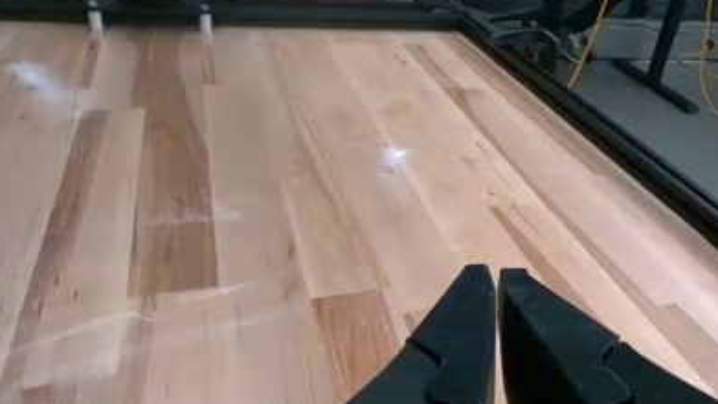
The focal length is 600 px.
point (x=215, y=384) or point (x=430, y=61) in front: Point (x=215, y=384)
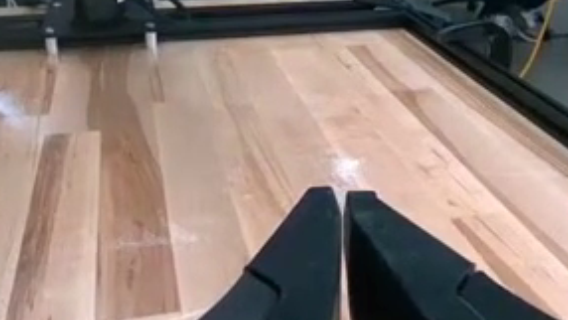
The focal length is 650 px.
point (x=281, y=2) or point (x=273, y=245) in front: Point (x=273, y=245)
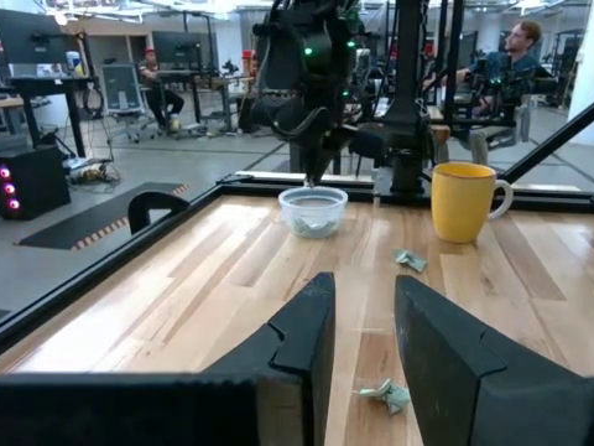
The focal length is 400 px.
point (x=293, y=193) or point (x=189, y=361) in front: Point (x=189, y=361)
